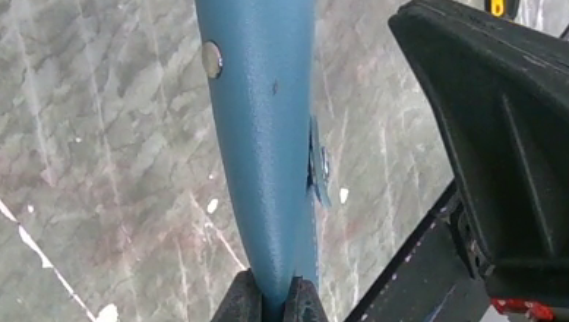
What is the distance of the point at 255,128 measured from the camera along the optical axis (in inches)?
4.67

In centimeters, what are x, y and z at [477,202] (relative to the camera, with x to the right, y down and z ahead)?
(5.8, 1.3, 18.7)

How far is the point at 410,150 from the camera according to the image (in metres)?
0.463

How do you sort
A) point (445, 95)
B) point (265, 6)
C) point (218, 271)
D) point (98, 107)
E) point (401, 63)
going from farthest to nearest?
point (401, 63), point (218, 271), point (98, 107), point (445, 95), point (265, 6)

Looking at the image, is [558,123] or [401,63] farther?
[401,63]

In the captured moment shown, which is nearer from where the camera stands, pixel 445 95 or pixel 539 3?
pixel 445 95

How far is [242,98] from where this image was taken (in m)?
0.118

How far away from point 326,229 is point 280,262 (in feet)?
0.918

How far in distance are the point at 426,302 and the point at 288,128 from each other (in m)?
0.396

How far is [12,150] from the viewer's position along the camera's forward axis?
0.868 ft

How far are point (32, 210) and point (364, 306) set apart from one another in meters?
0.248

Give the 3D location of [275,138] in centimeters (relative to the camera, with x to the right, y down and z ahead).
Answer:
(-0.2, -0.4, 12.1)

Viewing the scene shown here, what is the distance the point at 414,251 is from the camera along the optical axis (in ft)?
1.549

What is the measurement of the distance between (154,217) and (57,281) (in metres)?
0.056

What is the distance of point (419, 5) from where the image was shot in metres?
0.175

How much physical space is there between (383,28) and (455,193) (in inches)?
6.11

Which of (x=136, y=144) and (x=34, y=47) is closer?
(x=34, y=47)

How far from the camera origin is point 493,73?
0.166m

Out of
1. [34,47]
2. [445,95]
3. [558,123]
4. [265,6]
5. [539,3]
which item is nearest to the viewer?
[265,6]

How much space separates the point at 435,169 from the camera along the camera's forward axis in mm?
488

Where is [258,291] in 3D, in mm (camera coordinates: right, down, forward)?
(-5, 26, 125)

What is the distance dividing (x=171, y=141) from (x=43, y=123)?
0.214ft

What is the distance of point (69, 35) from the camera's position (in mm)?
281
